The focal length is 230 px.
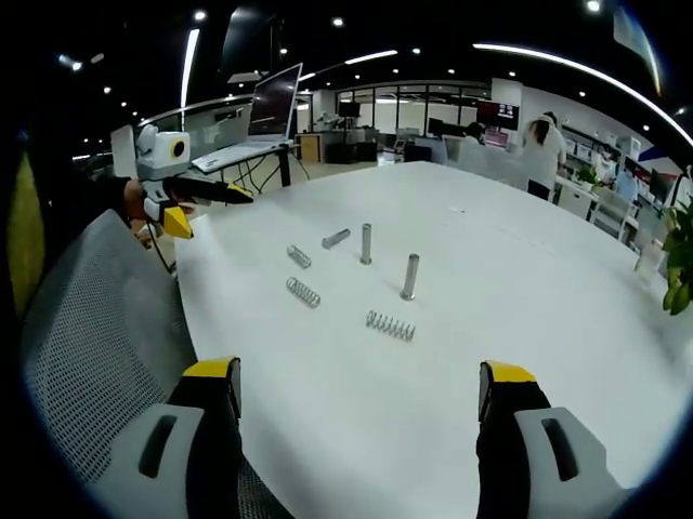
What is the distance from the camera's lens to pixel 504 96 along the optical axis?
3.228 m

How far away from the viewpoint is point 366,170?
2.863ft

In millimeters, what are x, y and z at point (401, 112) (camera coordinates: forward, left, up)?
(4801, -1169, 3824)

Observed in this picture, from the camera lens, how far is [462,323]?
9.26 inches

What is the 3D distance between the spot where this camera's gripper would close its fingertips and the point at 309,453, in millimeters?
90

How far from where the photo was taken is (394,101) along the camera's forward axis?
4.731 meters

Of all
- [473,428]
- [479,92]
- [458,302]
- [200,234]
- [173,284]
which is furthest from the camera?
[479,92]

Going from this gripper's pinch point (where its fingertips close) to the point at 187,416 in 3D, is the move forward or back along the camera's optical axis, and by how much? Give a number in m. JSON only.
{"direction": "back", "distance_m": 0.083}

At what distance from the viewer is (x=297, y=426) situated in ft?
0.481

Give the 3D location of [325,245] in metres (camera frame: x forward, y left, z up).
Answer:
(0.371, 0.048, 0.030)

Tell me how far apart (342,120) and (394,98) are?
158.5 centimetres

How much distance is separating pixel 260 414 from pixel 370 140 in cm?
563.8

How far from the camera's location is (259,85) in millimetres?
613

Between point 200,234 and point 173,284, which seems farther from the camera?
point 200,234

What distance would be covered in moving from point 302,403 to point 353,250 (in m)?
0.248

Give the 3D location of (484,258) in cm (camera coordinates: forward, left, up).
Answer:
(34.5, -21.9, 0.9)

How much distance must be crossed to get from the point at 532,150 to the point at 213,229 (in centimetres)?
252.5

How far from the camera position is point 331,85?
481.4cm

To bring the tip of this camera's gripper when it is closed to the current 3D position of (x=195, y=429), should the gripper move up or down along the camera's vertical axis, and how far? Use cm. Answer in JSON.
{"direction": "up", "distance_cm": 1.6}

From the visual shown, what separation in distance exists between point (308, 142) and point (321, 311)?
5291 millimetres

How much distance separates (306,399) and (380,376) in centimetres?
6.8

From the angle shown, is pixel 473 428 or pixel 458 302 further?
pixel 458 302

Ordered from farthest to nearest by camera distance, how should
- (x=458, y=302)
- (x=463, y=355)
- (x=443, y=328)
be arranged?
(x=458, y=302), (x=443, y=328), (x=463, y=355)

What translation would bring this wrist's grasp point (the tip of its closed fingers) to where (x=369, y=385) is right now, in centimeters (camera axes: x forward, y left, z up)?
(5.5, -0.9, -4.4)

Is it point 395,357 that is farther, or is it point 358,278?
point 358,278

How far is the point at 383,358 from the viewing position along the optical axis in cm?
20.5

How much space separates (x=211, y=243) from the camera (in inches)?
15.44
